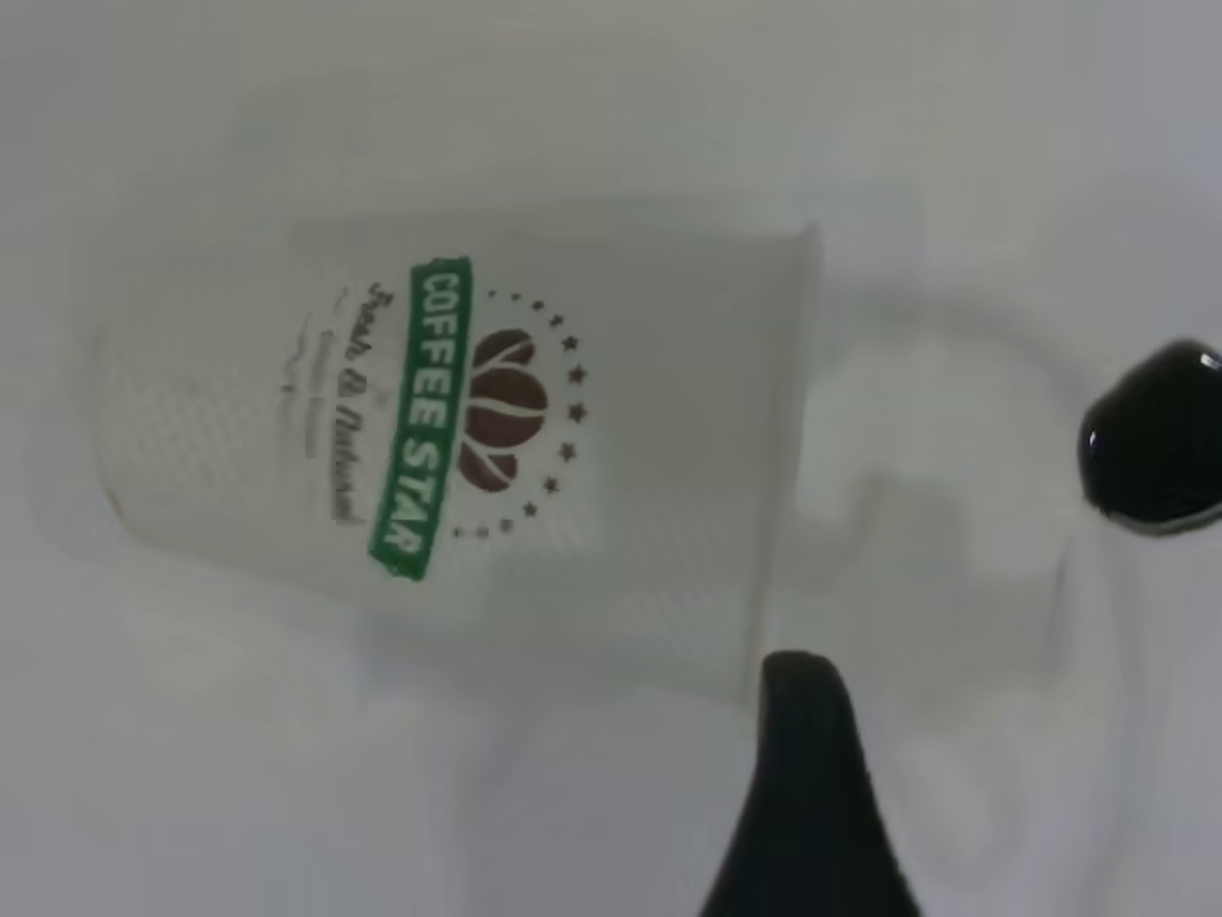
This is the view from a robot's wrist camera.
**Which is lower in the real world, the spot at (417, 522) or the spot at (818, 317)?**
The spot at (818, 317)

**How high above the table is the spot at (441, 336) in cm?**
Around 6.9 cm

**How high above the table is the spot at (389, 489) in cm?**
Around 7.3 cm

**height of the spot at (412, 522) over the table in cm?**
Around 7.5 cm

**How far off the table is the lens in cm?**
Around 26.9 cm

